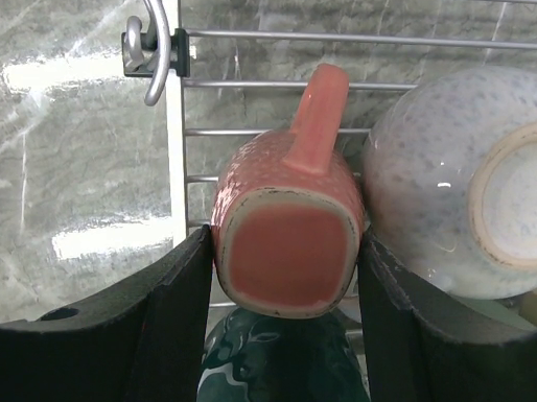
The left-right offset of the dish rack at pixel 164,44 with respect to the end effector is 1.5 inches to the left.
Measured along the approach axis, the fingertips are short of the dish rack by 1.3 inches.
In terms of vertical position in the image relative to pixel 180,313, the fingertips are further up.
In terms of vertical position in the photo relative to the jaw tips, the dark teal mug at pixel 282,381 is further down.
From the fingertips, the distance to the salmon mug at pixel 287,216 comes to 0.8 inches.
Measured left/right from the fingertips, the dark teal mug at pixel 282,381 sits 0.1 inches to the left.
